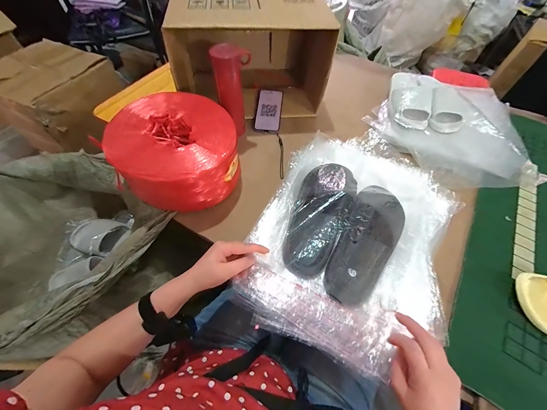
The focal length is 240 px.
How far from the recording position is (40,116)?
1.151m

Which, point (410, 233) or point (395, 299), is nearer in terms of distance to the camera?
point (395, 299)

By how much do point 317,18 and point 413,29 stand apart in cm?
209.1

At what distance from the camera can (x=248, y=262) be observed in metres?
0.426

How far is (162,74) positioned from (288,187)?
2.349ft

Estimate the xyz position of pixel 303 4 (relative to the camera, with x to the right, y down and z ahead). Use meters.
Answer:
(0.081, -0.537, 0.628)

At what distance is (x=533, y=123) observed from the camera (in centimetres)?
79.3

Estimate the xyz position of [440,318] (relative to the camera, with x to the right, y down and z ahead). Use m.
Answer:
(0.297, 0.201, 0.417)

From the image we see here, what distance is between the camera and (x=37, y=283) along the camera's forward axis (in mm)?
652

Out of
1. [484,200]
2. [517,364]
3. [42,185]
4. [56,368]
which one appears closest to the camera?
[56,368]

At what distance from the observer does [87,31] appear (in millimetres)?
1485

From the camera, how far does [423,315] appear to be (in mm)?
409

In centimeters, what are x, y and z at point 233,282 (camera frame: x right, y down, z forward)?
(-6.9, 13.4, 40.9)

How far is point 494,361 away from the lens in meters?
0.424

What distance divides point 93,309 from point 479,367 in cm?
78.2

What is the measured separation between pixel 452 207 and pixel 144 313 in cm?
68.0

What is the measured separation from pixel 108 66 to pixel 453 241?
5.756 ft

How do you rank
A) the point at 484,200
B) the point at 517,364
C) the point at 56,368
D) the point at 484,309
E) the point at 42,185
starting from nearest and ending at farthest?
the point at 56,368 < the point at 517,364 < the point at 484,309 < the point at 484,200 < the point at 42,185

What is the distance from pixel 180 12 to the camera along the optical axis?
0.571 m

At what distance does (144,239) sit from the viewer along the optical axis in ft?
1.662

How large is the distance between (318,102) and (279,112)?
125 mm

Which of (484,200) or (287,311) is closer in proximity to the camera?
(287,311)

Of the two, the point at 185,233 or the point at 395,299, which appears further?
the point at 185,233
